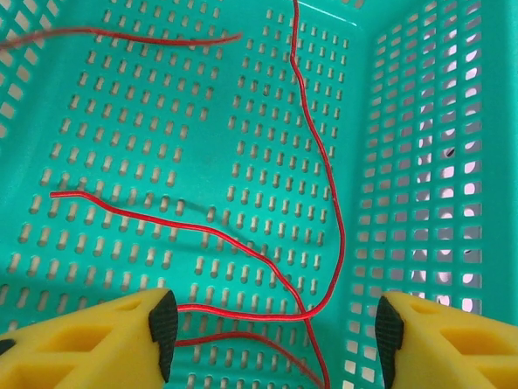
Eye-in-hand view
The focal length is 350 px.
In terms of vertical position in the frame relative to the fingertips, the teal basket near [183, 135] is further up.
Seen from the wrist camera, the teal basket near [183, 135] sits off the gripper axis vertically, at 0.5cm up.
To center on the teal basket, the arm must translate left.
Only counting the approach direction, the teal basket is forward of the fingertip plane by 13.4cm.
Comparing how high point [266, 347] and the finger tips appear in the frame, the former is lower.
